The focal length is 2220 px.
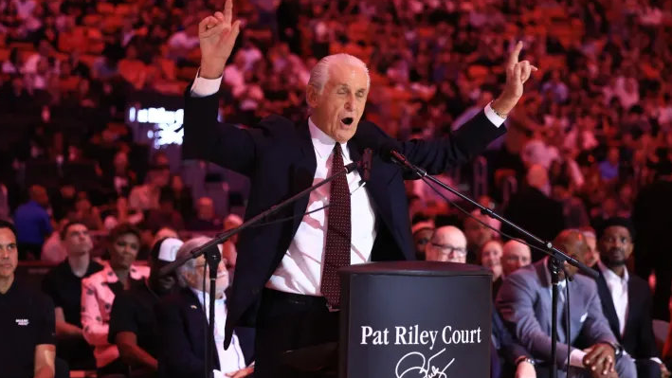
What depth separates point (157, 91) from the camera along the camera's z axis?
24.8 meters

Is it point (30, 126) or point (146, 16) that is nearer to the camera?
point (30, 126)

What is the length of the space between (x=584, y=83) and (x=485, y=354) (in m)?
26.9

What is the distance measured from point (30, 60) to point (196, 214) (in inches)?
209

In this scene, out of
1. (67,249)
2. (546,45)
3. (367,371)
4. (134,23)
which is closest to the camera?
(367,371)

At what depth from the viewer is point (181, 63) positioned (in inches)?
1108

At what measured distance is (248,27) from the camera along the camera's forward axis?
102 feet

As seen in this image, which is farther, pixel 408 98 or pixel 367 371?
pixel 408 98

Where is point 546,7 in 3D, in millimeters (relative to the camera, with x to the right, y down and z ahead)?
(3570, -3088, 37699)

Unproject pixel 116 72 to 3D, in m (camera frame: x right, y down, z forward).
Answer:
(-2.62, -1.39, 26.50)

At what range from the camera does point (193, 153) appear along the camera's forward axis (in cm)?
662

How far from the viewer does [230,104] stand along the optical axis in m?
25.8

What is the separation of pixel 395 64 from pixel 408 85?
76cm

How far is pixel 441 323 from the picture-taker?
5.94m

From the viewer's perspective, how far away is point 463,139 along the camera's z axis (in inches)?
291

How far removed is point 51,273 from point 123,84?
10.4 m

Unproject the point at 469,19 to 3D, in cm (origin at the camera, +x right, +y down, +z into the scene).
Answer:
(212, -269, 3520)

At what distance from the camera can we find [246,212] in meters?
6.83

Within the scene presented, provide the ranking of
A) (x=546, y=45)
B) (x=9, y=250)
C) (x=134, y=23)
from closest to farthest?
(x=9, y=250)
(x=134, y=23)
(x=546, y=45)

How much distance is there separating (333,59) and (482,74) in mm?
25336

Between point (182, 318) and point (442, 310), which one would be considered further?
point (182, 318)

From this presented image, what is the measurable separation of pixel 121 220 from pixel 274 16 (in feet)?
37.0

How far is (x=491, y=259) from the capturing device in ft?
47.2
